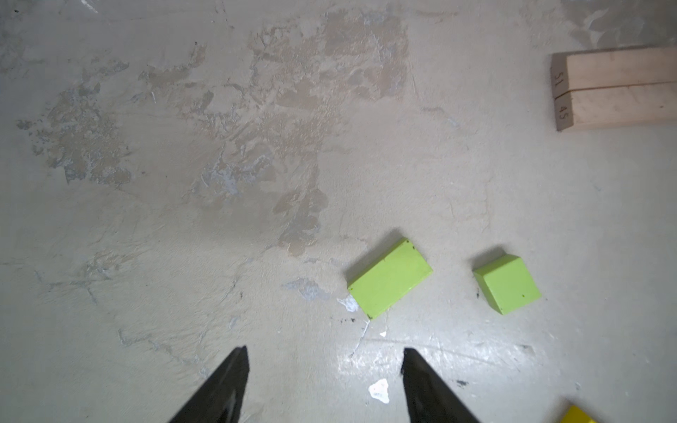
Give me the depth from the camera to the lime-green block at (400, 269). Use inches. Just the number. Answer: 7.2
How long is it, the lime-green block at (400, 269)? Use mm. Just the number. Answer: 60
